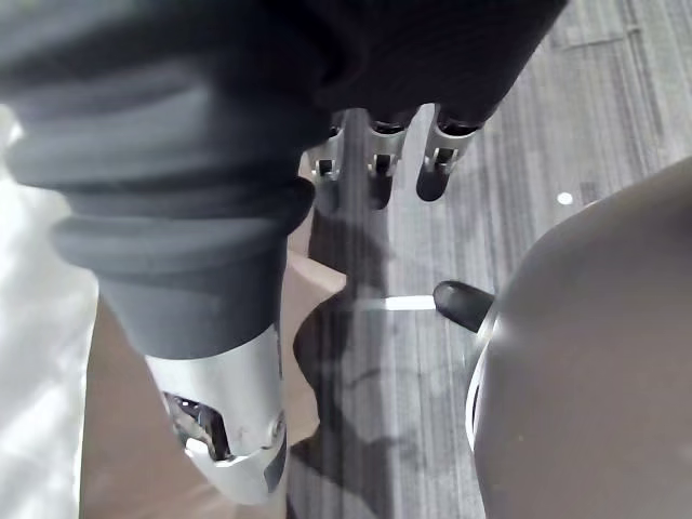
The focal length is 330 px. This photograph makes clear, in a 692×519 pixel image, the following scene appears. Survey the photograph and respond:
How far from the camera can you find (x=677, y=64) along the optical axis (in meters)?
0.546

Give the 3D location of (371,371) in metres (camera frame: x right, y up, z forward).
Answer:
(0.064, -0.183, 0.595)

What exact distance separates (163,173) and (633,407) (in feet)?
0.529

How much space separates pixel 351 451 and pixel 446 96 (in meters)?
0.614

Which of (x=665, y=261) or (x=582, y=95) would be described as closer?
(x=665, y=261)

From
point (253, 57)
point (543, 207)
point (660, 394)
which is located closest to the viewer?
point (253, 57)

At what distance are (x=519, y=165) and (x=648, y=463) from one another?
0.600 m

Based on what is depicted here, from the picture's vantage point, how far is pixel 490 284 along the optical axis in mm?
566

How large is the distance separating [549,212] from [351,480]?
57.8 centimetres

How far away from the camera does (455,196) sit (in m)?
0.621

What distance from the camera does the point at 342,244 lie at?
2.201 feet

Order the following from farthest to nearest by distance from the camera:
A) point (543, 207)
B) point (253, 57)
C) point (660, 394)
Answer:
point (543, 207) → point (660, 394) → point (253, 57)

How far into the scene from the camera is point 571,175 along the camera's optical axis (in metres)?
0.564

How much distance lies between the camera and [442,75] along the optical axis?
6.8 centimetres

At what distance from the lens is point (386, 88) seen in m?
0.069

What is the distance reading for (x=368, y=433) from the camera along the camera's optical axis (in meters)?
0.572

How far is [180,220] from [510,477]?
0.174m

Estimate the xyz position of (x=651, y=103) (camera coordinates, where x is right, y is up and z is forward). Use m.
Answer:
(0.544, 0.291, 0.547)

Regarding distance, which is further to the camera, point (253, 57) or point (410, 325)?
point (410, 325)

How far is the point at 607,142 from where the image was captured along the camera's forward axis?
55.7cm

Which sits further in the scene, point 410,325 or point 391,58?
point 410,325

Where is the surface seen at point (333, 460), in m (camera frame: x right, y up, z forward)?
(-0.006, -0.337, 0.581)

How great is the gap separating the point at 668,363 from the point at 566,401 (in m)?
0.038
